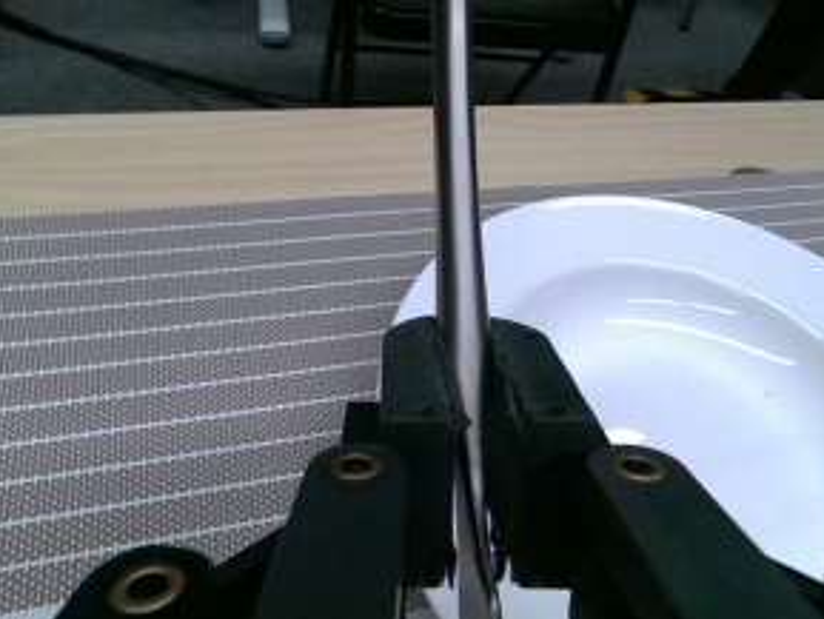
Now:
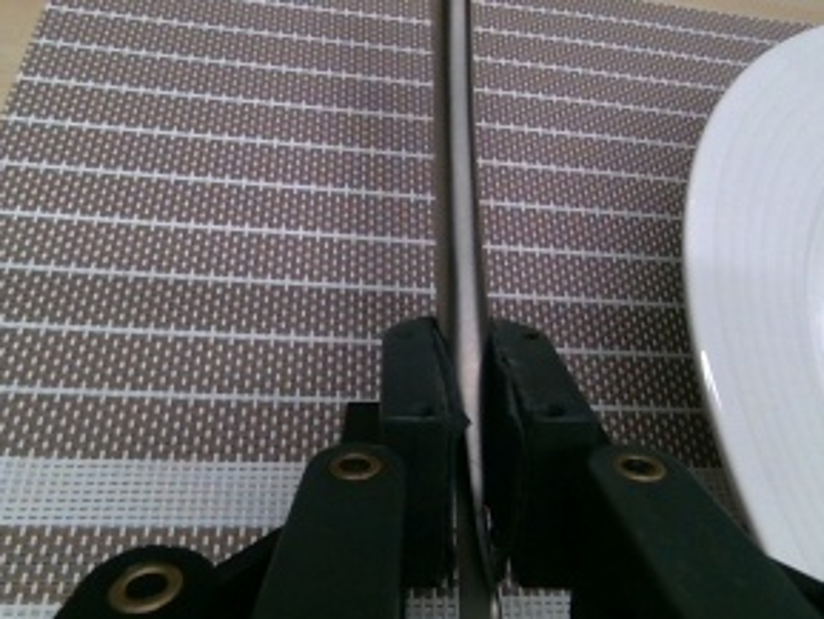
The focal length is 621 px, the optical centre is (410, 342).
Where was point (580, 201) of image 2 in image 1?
[346, 357]
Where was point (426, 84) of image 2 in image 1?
[234, 295]
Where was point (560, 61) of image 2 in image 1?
[328, 256]
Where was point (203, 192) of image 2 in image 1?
[87, 410]
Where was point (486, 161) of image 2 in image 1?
[279, 343]
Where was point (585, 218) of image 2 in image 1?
[350, 369]
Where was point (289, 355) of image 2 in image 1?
[158, 508]
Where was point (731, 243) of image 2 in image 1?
hidden
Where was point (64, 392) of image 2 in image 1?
[12, 566]
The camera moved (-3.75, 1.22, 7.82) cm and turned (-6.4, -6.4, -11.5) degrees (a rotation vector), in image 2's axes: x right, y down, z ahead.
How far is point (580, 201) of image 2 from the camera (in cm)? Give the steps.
In image 1: (346, 357)
Lens distortion: small
With the camera's turn undone = (346, 357) rotated by (6.4, 6.4, 11.5) degrees = (420, 282)
Disparity in x = 420 - 580 = -160 px
Pixels from centre = 420 - 410 = 10 px
Depth = (focal length · move right - pixels from centre · move ahead) / disparity = (621 · (-3.75) - 10 · 7.82) / (-160) = (-2328.75 - 78.2) / (-160) = -2406.95 / (-160) = 15.0 cm
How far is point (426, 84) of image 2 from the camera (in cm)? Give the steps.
In image 1: (234, 295)
Lens distortion: small
With the camera's turn undone = (234, 295) rotated by (6.4, 6.4, 11.5) degrees = (324, 199)
Disparity in y = 199 - 84 = 115 px
Pixels from centre = 199 - 342 = -143 px
Depth = (focal length · move down - pixels from centre · move ahead) / disparity = (621 · 1.22 - (-143) · 7.82) / 115 = (757.62 - (-1118.26)) / 115 = 1875.88 / 115 = 16.3 cm
